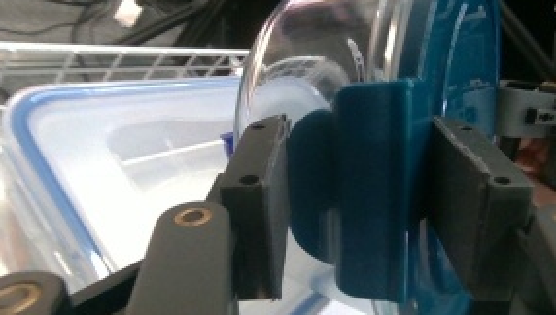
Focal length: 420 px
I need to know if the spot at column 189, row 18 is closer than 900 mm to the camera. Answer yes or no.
No.
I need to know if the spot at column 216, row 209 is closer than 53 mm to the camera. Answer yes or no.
No.
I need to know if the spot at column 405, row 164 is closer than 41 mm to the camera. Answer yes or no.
No.
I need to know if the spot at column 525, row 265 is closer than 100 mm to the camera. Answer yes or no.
Yes.
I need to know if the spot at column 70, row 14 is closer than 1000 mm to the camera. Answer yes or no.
No.
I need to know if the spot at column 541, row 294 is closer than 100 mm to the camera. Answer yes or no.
Yes.
